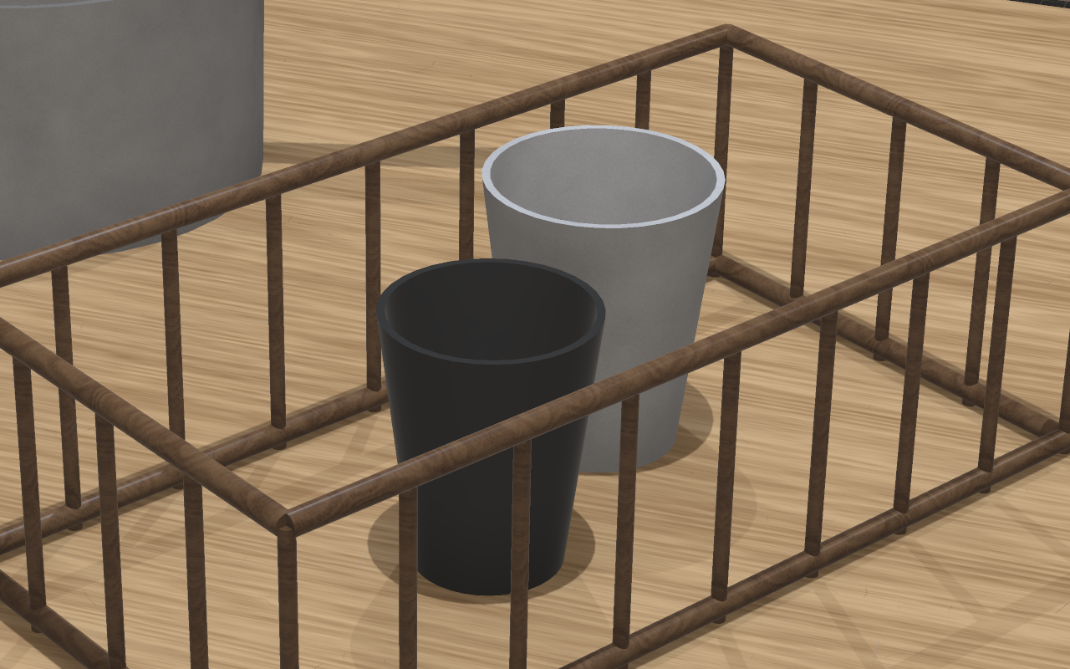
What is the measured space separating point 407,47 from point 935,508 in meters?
0.49

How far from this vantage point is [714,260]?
50.11 inches

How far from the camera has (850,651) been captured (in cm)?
103.2

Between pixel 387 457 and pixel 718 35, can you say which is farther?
pixel 718 35

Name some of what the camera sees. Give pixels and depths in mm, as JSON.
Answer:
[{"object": "cup", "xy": [615, 258], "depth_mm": 1079}]

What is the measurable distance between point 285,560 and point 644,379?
0.466ft

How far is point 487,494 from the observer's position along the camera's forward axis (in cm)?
103.3

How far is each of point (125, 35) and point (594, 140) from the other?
21.8cm

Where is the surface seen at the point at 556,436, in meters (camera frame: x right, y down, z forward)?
(0.007, 0.034, 1.029)

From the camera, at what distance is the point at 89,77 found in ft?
4.08

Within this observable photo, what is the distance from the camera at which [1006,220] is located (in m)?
1.07

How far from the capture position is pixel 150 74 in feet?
4.13

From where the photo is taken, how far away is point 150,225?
3.475 ft

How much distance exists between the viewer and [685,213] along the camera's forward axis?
1.08m

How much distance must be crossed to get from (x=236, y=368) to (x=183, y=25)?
156 mm

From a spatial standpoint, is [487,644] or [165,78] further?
[165,78]

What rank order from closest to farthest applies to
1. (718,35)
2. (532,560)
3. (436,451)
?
(436,451) → (532,560) → (718,35)

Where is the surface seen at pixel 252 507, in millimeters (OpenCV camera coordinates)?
(-83, 51, 894)
